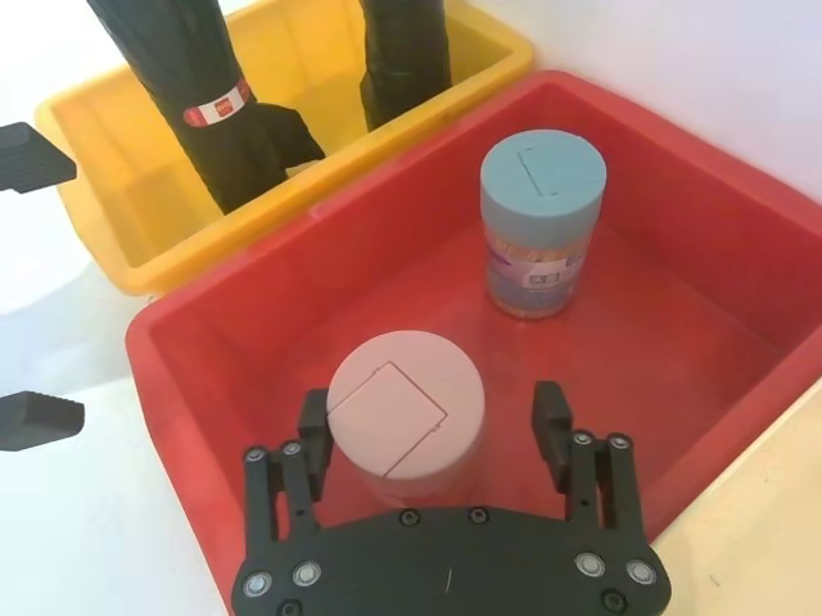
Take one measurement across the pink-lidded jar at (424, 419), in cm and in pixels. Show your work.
Actual span ≈ 4.8 cm
Edge pixels: (329, 419), (483, 419)
Apparent span = 483 - 329 = 154 px
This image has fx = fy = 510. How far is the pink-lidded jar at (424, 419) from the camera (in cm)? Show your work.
Distance from the camera = focal length * actual span / apparent span = 510 * 4.8 / 154 = 15.9 cm
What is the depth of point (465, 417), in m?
0.15
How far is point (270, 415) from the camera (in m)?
0.24
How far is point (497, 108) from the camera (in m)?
0.25
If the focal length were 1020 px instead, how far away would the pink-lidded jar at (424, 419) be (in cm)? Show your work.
Distance from the camera = focal length * actual span / apparent span = 1020 * 4.8 / 154 = 31.8 cm
